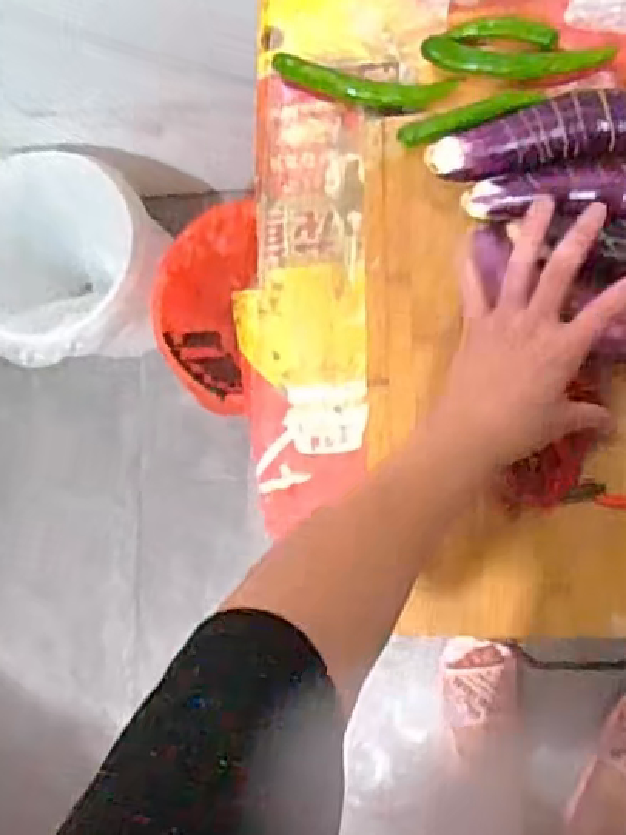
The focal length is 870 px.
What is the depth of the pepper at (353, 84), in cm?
68.6
